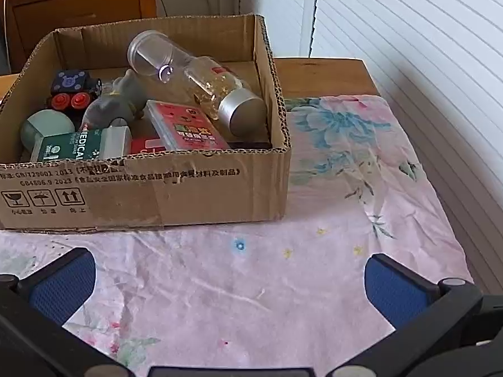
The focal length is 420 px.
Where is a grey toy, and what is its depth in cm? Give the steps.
Location: (125, 98)
Edge pixels: (102, 93), (131, 123)
Size in pixels = sqrt((131 - 102)^2 + (123 - 93)^2) = 42 px
True size ≈ 3.7 cm
Distance = focal length * true size / size in pixels = 420 * 3.7 / 42 = 37.0 cm
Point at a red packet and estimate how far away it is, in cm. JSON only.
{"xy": [184, 128], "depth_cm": 34.8}
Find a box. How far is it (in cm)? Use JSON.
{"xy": [218, 187], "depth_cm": 30.3}
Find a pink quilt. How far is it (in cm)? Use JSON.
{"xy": [234, 296], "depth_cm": 29.1}
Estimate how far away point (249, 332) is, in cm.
26.9
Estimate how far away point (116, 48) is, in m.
0.482
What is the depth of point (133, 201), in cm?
30.8
